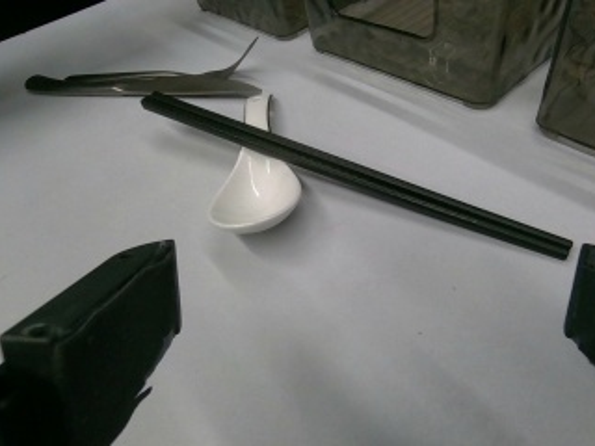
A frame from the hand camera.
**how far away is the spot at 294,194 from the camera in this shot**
Around 17.9cm.

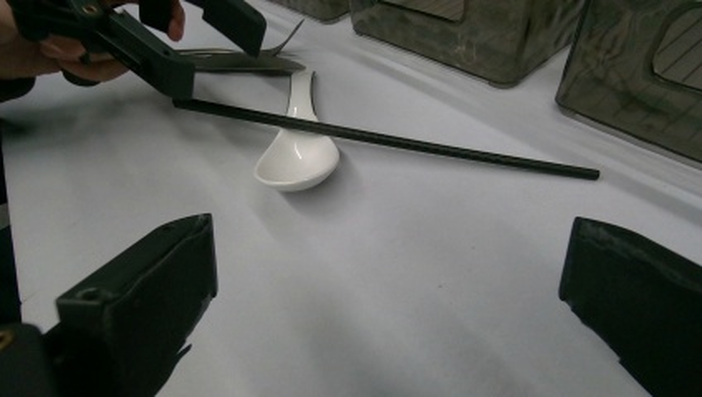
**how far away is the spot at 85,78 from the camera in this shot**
Around 23.3cm.

